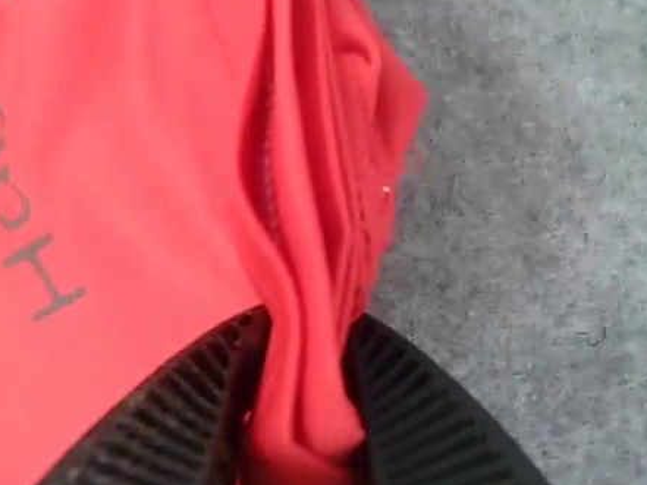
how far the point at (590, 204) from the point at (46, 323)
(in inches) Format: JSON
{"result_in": 5.2}

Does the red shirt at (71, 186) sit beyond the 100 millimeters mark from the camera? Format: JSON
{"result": true}

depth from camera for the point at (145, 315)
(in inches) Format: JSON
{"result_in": 6.1}

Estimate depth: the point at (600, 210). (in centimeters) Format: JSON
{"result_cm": 16.1}

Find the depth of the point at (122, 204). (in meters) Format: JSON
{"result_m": 0.153}

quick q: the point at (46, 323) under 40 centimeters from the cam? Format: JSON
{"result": true}

